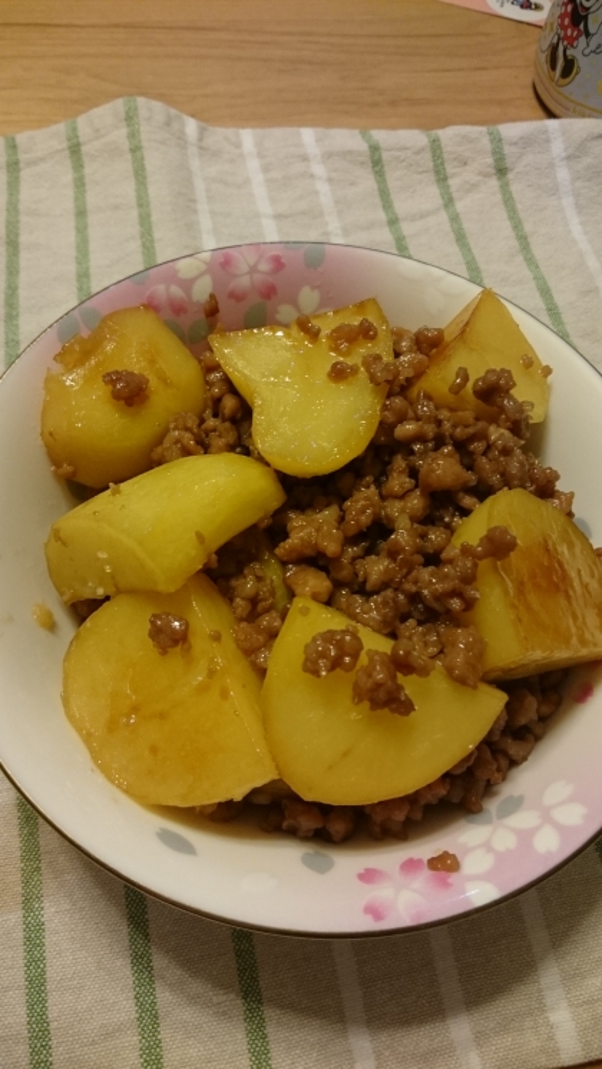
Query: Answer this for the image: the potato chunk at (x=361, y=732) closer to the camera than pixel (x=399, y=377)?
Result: yes
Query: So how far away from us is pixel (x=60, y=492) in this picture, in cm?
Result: Somewhere near 33.2 centimeters.
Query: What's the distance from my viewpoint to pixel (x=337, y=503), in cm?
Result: Approximately 32.1 centimeters.
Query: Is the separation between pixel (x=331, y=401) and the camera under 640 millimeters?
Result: yes
